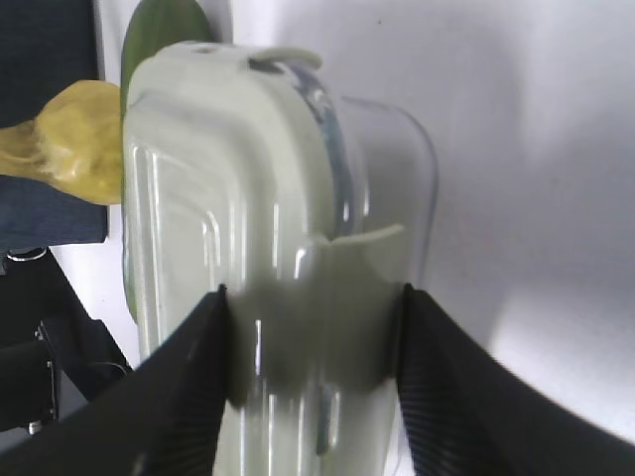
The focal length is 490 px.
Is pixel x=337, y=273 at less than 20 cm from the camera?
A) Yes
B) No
A) Yes
